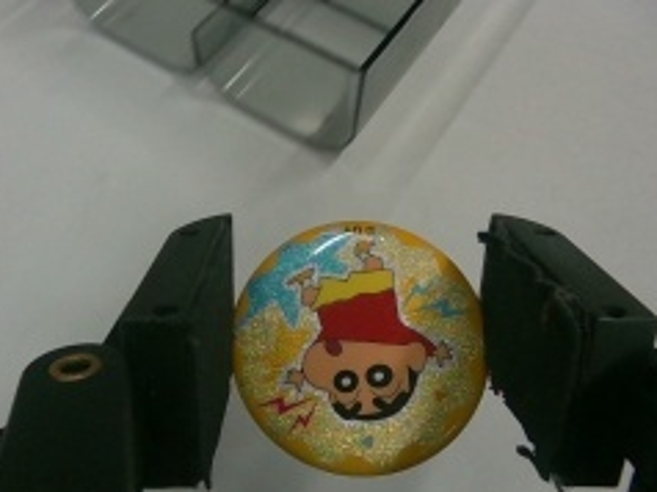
i wonder if the small round badge at [357, 316] is wider than 0.02 meters
Yes or no?
yes
Where along the depth axis is the small round badge at [357, 316], counting from the camera? In metres, please.
0.091 meters
